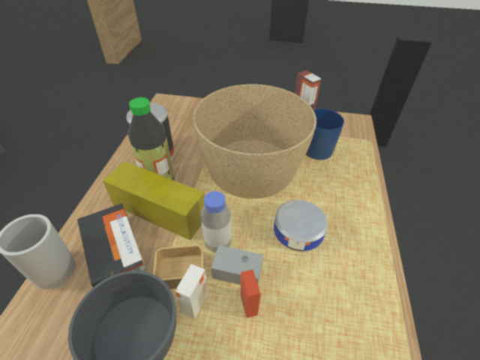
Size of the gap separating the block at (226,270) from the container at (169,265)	1.1 cm
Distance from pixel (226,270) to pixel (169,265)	9.7 cm
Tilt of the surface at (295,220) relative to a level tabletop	0°
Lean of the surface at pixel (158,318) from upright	90°
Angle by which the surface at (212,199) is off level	0°
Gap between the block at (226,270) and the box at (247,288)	0.8 cm
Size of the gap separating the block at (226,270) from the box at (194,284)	2.2 cm
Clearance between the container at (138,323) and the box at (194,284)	0.4 cm
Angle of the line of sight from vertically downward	44°
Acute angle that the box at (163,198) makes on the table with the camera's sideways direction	27°
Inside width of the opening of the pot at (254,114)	20.8 cm
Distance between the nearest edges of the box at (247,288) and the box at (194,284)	4.6 cm
